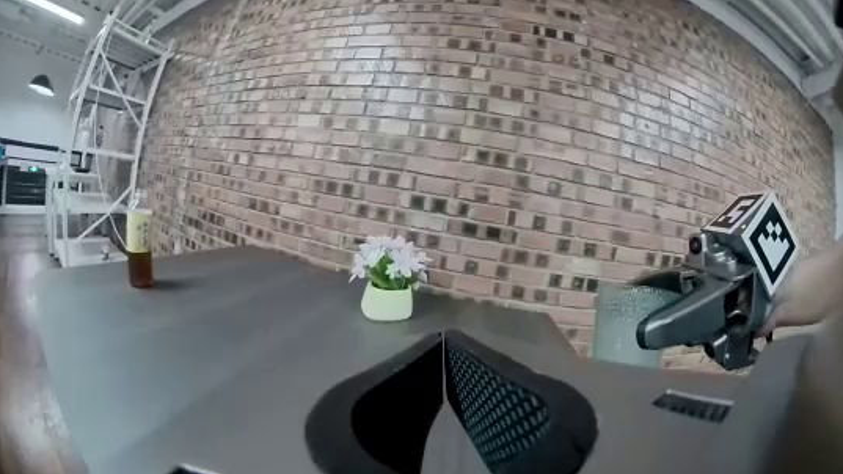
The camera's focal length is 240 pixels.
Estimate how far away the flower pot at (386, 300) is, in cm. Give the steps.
True span ≈ 11.9 cm
Edges: (361, 299), (411, 307)
Span in pixels = √((411 - 361)² + (307 - 299)²) = 51 px
Depth = focal length × true span / span in pixels = 240 × 11.9 / 51 = 56.0 cm
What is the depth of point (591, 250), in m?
0.714
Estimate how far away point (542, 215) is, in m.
0.730
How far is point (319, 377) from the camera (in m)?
0.291
